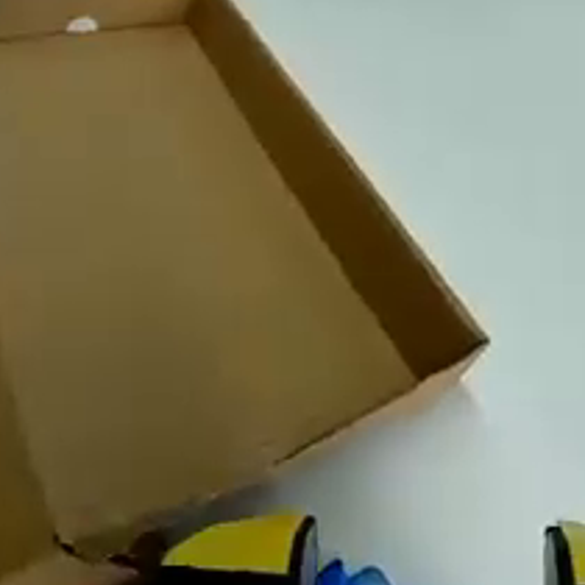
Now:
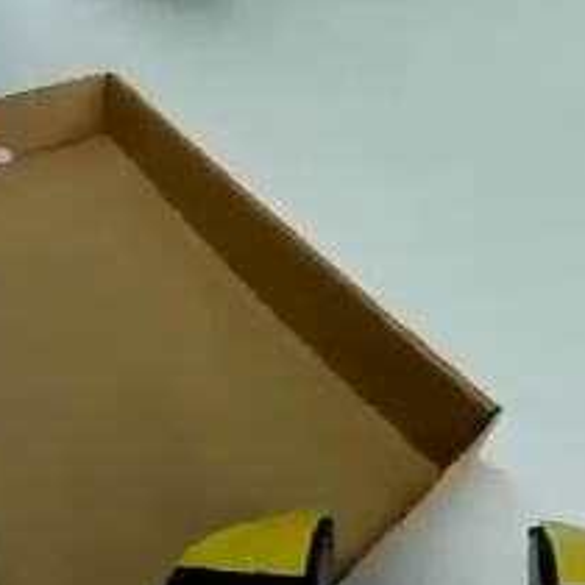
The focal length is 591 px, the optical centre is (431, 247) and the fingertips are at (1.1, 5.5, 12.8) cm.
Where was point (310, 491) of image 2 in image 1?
[299, 384]
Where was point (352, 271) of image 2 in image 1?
[393, 195]
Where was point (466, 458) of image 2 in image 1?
[445, 376]
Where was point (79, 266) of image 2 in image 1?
[148, 136]
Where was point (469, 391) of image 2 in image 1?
[466, 321]
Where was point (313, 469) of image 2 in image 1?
[310, 367]
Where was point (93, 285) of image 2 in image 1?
[158, 155]
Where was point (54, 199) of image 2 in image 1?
[128, 74]
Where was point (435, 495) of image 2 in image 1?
[408, 401]
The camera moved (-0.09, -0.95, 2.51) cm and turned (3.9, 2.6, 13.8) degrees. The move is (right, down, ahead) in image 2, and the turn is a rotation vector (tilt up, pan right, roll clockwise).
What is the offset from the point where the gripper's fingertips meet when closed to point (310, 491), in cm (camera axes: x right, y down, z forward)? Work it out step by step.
Match in image 1: (299, 384)
Lens distortion: too large to triangulate
Depth by eye ≈ 19.1 cm
Right of the camera ≈ -4.2 cm
Down from the camera ≈ 8.5 cm
From the fingertips = (right, down, depth) − fingertips = (-4.2, 8.5, 19.1) − (1.1, 5.5, 12.8) = (-5.3, 3.0, 6.3) cm
Between the fingers? no
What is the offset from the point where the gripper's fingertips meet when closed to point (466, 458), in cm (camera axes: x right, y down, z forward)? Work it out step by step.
Match in image 1: (445, 376)
Lens distortion: too large to triangulate
Depth by eye ≈ 19.0 cm
Right of the camera ≈ 1.2 cm
Down from the camera ≈ 7.1 cm
From the fingertips = (right, down, depth) − fingertips = (1.2, 7.1, 19.0) − (1.1, 5.5, 12.8) = (0.1, 1.6, 6.2) cm
Between the fingers? no
